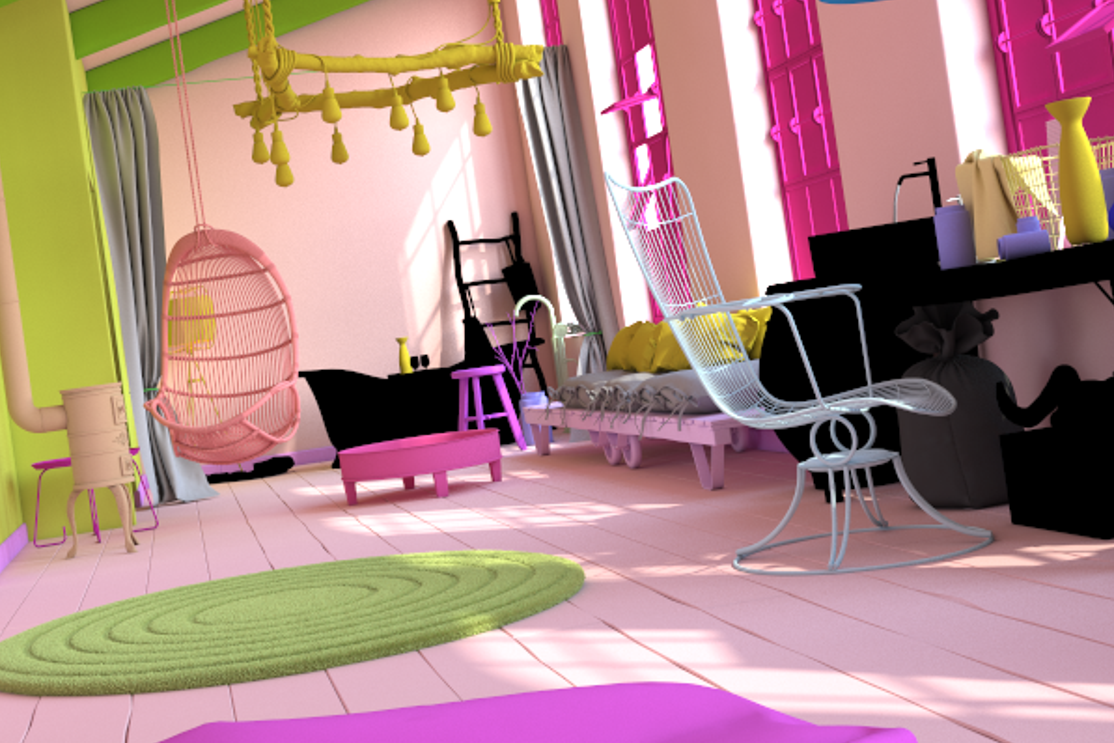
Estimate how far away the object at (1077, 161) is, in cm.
440.8
